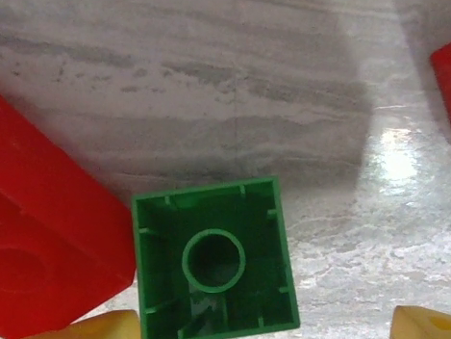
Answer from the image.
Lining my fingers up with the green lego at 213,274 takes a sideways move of 1.2 centimeters to the left.
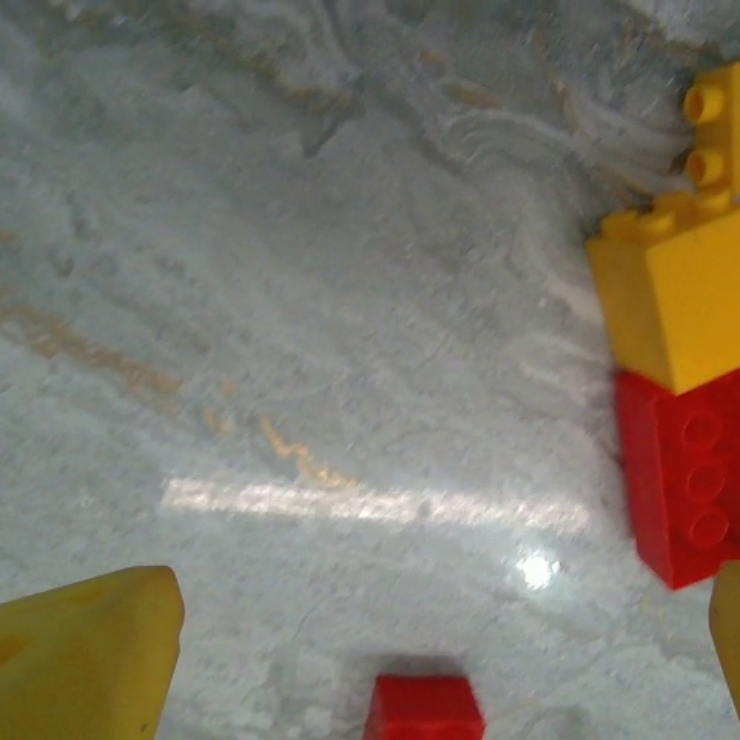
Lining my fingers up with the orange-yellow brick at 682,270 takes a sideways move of 5.6 centimeters to the right.
